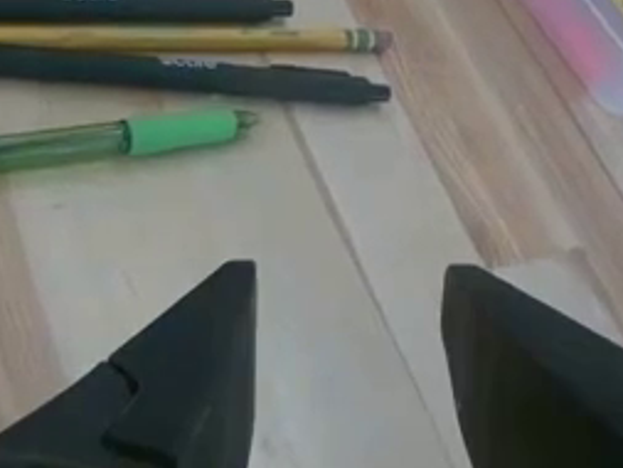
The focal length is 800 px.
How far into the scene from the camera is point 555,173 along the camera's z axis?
0.996 feet

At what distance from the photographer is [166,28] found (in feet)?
0.86

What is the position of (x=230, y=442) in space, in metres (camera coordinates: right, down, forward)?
(-0.008, 0.021, 0.084)

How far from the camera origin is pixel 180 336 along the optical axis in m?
0.08

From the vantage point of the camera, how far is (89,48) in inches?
9.75

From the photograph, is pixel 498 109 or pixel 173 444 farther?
pixel 498 109

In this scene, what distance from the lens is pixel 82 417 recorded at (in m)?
0.07

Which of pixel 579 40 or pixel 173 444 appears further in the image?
pixel 579 40

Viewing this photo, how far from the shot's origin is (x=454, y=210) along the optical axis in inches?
10.84

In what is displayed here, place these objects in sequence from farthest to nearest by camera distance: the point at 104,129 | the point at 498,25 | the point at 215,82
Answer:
the point at 498,25 > the point at 215,82 > the point at 104,129

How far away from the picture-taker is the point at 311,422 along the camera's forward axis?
0.22m

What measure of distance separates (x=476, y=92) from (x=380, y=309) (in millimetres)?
109

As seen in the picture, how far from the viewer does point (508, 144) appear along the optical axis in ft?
0.99

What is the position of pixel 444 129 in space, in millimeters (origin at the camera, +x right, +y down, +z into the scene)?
(48, -39, 292)

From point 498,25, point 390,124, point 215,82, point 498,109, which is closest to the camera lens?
point 215,82

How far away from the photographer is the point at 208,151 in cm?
24.9

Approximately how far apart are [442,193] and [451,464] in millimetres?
91

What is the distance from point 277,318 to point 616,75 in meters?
0.18

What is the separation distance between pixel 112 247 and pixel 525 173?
0.16 m

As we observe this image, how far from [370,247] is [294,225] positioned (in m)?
0.03

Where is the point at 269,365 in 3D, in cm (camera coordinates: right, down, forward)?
(-1.2, 3.6, 22.4)

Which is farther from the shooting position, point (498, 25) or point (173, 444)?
point (498, 25)

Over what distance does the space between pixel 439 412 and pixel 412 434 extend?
12 millimetres
